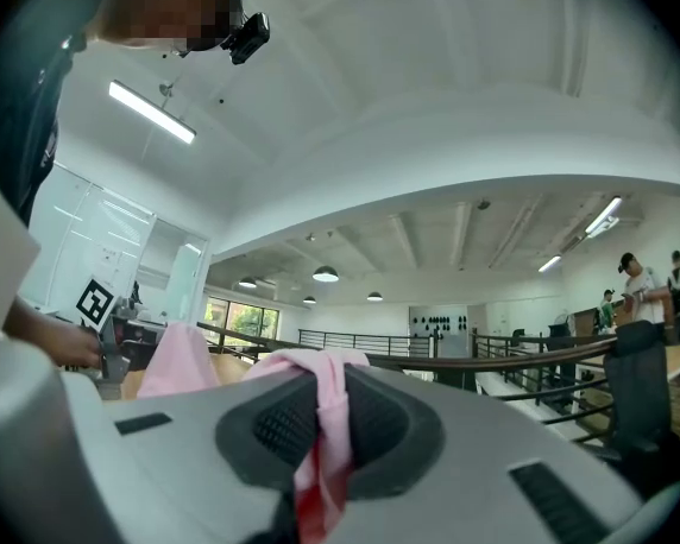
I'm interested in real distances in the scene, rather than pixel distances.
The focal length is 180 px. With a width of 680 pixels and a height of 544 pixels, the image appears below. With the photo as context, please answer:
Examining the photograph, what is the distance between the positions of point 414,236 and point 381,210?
3914 mm

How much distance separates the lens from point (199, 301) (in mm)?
2502

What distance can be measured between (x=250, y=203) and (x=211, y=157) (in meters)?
1.28

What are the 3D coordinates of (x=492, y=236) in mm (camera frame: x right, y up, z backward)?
(4296, 993, -4168)

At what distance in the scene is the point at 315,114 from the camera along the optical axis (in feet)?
6.86

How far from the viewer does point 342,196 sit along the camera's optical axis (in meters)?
1.71

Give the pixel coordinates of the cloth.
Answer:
(329, 387)

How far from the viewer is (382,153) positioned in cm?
166.4

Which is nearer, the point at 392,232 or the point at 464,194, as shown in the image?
the point at 464,194

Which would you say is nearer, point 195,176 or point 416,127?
point 416,127

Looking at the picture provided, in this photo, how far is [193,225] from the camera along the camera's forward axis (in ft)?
8.36

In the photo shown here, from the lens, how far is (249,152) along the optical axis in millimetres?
2484

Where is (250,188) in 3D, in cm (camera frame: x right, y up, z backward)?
(-171.2, 162.3, -304.2)

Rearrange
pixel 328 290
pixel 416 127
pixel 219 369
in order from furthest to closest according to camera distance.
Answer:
pixel 328 290
pixel 416 127
pixel 219 369

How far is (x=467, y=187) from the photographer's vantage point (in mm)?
1167

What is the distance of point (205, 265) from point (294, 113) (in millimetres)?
2840

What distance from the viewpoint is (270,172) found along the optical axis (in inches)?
110.61

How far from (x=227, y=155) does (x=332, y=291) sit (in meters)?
6.04
